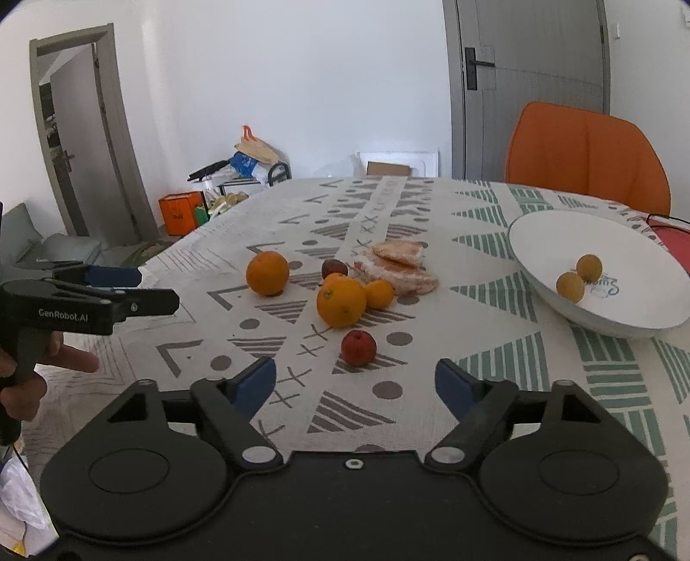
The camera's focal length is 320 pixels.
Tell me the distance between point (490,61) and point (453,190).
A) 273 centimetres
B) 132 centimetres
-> B) 132 centimetres
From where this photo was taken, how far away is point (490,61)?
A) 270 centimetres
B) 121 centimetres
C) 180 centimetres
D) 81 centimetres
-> B) 121 centimetres
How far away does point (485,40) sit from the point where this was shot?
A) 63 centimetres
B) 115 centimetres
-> B) 115 centimetres
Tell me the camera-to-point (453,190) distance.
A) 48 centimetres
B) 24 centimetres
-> A) 48 centimetres
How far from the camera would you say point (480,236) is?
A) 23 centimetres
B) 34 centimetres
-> B) 34 centimetres
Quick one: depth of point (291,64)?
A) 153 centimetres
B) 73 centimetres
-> A) 153 centimetres
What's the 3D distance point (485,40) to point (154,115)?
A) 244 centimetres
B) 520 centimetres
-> A) 244 centimetres
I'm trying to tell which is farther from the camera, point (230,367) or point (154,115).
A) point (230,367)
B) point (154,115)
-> B) point (154,115)
